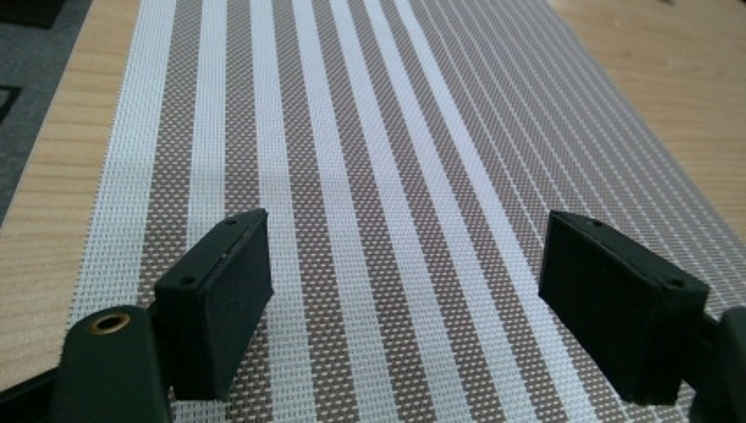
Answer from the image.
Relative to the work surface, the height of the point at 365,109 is 0.0 cm.
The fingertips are 2.3 cm off the work surface.
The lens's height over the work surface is 11.3 cm.
